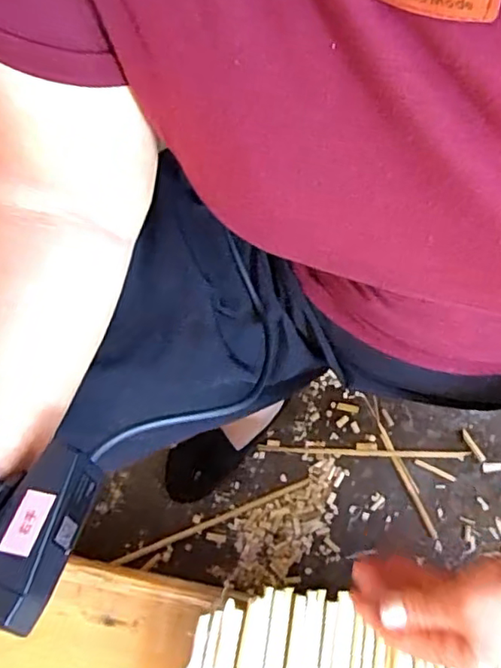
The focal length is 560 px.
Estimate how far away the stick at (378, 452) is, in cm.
71.3
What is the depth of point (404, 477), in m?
0.714
